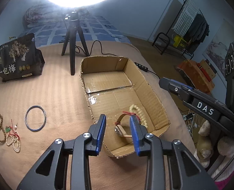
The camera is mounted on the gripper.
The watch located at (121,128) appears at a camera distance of 20.7 cm.
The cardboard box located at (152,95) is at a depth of 25.8 cm.
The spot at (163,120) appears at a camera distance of 22.5 cm.
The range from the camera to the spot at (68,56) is 32.7 cm.
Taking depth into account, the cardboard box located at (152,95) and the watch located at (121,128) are 12.9 cm apart.
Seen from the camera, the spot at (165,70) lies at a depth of 121.6 cm.
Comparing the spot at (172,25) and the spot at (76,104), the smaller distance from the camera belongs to the spot at (76,104).
